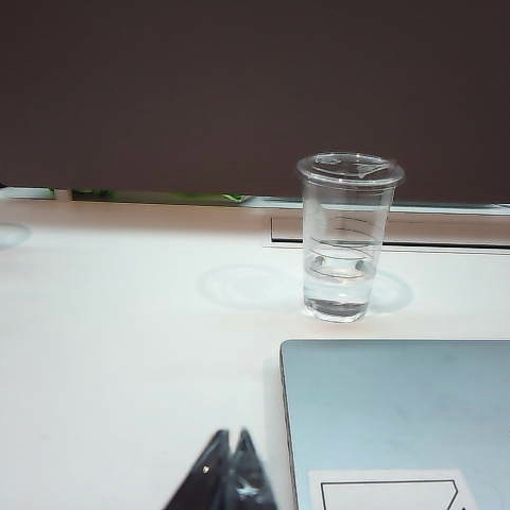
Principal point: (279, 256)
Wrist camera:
- Could you work out the 3D offset from the gripper's fingertips to the laptop? Three numbers please, in mm, along the camera axes: x right, y down, z forward.
= (150, 73, 224)
- Express the cup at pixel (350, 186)'s location in a fingertip-centered frame whose axes match the camera (x right, y down, z forward). Units: mm.
= (66, -95, 297)
